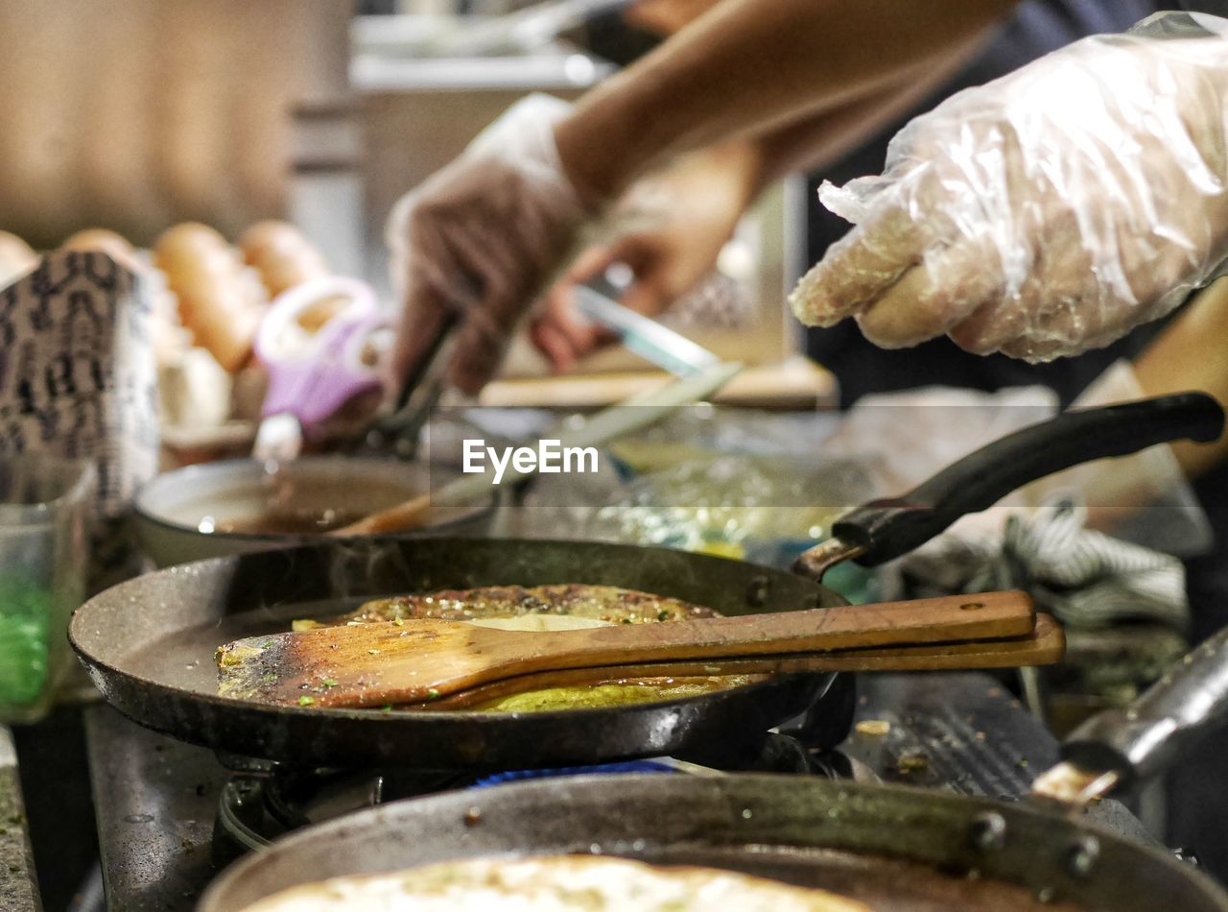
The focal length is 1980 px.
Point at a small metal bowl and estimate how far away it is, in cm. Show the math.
Position in the image: (272, 486)
Edges: (135, 516), (491, 493)
Span in the image = √((491 - 135)² + (516 - 493)²) = 357 px
Actual span ≈ 16.1 cm
Distance = focal length · actual span / span in the image = 1980 · 16.1 / 357 = 89.3 cm
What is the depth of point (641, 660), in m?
0.648
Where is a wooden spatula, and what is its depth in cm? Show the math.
Position in the image: (518, 654)
Edges: (224, 672), (1028, 611)
Span in the image = √((1028 - 224)² + (672 - 611)²) = 806 px
Actual span ≈ 26.2 cm
Distance = focal length · actual span / span in the image = 1980 · 26.2 / 806 = 64.4 cm
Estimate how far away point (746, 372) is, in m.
1.413
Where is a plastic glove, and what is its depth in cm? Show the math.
Position in the image: (483, 240)
Edges: (399, 380), (547, 97)
Span in the image = √((547 - 399)² + (380 - 97)²) = 319 px
Actual span ≈ 17.2 cm
Distance = focal length · actual span / span in the image = 1980 · 17.2 / 319 = 106.8 cm
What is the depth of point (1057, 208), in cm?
68.1
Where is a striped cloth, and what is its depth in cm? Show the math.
Position in the image: (1059, 570)
Edges: (904, 558), (1184, 586)
Span in the image = √((1184 - 904)² + (586 - 558)²) = 281 px
Actual span ≈ 13.4 cm
Distance = focal length · actual span / span in the image = 1980 · 13.4 / 281 = 94.4 cm
